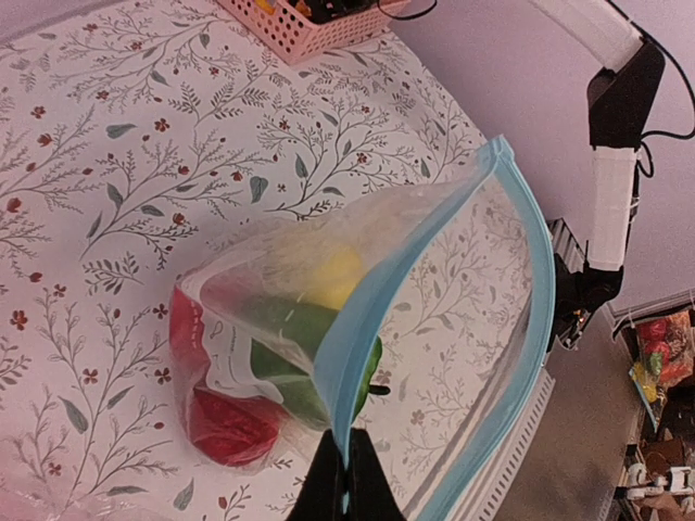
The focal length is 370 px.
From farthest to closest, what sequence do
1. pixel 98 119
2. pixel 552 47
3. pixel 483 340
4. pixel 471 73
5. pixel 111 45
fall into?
1. pixel 471 73
2. pixel 552 47
3. pixel 483 340
4. pixel 111 45
5. pixel 98 119

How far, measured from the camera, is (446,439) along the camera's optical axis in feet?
1.239

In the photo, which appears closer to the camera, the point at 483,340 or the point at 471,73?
the point at 483,340

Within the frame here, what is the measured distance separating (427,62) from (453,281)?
48.3 cm

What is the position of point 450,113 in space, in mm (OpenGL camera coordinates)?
(186, 249, -598)

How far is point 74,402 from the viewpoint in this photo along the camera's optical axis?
224 mm

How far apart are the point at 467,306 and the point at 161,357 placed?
14.28 inches

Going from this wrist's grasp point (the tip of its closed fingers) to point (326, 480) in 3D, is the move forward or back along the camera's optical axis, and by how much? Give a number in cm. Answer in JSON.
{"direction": "back", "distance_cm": 2.6}

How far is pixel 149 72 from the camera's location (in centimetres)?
34.8

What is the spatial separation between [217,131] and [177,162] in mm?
60

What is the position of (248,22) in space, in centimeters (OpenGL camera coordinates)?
(-13.2, 32.2, -42.9)

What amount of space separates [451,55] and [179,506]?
80.2cm

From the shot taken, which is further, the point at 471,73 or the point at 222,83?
the point at 471,73

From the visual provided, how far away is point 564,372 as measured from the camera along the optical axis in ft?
1.726

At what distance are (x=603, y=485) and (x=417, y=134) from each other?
74.8cm

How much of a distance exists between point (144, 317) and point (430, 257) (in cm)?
33.0

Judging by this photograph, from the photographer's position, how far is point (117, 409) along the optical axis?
24.0 cm

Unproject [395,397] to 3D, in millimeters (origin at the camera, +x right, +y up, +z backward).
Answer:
(54, -148, -365)

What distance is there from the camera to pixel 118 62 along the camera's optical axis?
33.2 centimetres

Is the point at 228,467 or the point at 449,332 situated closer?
the point at 228,467

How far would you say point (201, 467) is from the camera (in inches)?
10.08

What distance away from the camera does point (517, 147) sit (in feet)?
2.187

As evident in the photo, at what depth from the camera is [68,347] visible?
236 millimetres

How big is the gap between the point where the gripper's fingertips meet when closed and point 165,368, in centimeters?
23.5

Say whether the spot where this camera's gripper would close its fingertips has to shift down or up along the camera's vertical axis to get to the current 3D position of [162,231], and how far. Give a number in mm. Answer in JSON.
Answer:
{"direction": "up", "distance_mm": 74}

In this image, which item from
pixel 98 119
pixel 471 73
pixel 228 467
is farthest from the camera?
pixel 471 73

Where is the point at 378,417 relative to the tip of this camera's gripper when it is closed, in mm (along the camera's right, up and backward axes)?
(34, -111, -255)
